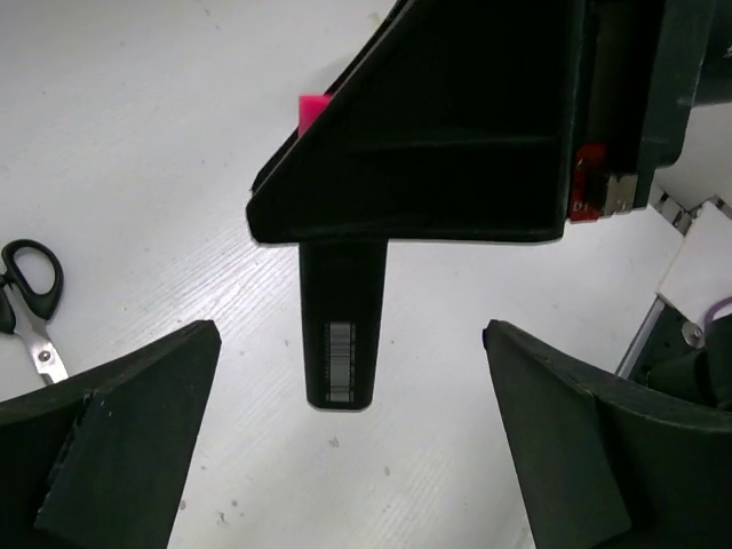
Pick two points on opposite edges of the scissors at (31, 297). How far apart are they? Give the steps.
True span ≈ 8.9 cm
Opposite edges: (29, 240), (34, 364)
Apparent span = √((34 − 29)² + (364 − 240)²) = 124 px
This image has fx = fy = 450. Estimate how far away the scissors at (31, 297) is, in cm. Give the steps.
Distance = focal length × true span ÷ apparent span = 450 × 8.9 ÷ 124 = 32.3 cm
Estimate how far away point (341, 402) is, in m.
0.157
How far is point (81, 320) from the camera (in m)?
0.314
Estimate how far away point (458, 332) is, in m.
0.398
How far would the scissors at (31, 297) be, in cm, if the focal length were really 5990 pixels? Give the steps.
Distance = focal length × true span ÷ apparent span = 5990 × 8.9 ÷ 124 = 429.9 cm
